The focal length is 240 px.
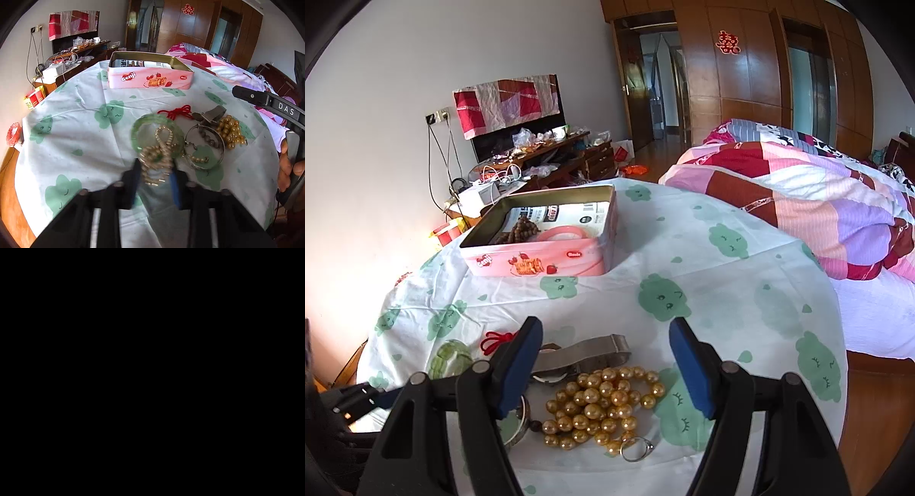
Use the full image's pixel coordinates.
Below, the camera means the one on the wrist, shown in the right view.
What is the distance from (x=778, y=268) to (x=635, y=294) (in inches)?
6.33

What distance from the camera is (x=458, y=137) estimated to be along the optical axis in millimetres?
1186

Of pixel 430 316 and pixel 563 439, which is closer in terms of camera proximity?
pixel 563 439

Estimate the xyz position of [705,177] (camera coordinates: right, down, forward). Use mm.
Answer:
(256, -205, 512)

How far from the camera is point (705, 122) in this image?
234.7 centimetres

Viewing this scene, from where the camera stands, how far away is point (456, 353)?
6.64 inches

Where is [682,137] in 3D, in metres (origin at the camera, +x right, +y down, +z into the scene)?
(1.349, -2.064, 3.398)

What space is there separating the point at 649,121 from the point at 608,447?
13.194 feet

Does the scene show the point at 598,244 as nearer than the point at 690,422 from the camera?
No

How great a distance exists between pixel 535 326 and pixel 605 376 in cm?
6.9

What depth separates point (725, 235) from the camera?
265 mm

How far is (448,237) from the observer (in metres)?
1.165

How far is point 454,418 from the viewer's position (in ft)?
0.442

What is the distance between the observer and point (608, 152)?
1.961 metres

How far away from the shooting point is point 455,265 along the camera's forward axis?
0.315 meters

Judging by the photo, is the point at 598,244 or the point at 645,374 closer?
the point at 645,374

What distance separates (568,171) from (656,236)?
1.495 meters
